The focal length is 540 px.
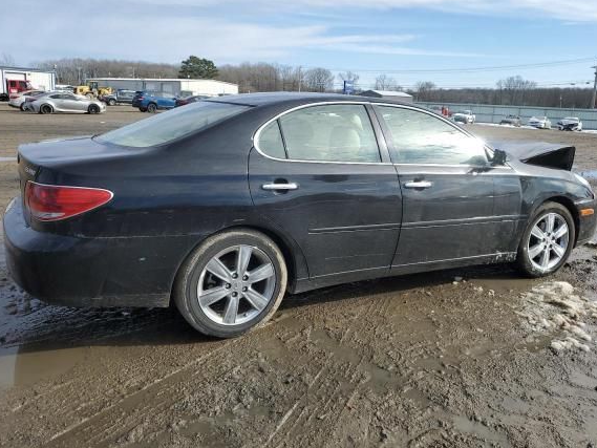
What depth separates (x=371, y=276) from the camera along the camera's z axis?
4.03 meters

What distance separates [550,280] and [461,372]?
6.92 ft

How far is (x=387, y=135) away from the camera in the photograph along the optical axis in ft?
13.3

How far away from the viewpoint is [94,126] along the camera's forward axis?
2278 cm

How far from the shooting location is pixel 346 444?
2592 millimetres

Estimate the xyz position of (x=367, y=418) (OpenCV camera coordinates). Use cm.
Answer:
(35, 99, 279)

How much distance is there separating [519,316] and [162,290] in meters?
2.64

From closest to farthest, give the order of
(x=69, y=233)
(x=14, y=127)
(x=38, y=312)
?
(x=69, y=233) < (x=38, y=312) < (x=14, y=127)

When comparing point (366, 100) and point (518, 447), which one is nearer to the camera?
point (518, 447)

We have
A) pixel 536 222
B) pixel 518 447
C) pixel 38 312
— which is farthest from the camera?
pixel 536 222

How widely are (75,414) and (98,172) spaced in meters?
1.30

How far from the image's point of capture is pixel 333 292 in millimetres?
4483

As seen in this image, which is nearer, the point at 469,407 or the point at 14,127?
the point at 469,407

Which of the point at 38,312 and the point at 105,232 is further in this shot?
the point at 38,312

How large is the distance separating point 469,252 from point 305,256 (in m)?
1.52

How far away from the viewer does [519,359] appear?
3448 mm

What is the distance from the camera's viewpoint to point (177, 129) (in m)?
3.71

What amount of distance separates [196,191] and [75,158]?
0.73 m

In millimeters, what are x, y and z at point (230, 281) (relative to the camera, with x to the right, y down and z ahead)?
(-438, 370, 3508)

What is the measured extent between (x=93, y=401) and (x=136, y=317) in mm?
1063

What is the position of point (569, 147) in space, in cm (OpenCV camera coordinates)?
(257, -73, 510)

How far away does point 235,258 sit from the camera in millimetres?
3519

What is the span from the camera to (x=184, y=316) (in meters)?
3.45
